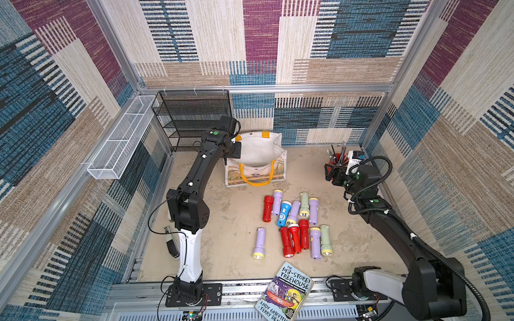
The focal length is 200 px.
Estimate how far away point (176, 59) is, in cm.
85.8
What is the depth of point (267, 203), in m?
0.95
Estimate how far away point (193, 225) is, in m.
0.57
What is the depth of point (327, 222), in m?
0.93
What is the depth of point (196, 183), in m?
0.56
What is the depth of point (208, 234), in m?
0.90
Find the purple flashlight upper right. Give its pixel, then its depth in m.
(313, 202), 0.953 m
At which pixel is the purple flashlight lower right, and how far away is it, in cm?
(316, 235), 86.2 cm
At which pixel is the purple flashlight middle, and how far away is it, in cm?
(292, 218), 90.2 cm
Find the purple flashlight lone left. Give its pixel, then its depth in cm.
(260, 230), 87.8 cm
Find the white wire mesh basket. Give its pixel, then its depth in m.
(135, 121), 0.870 m
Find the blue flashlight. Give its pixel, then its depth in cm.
(285, 210), 92.6 cm
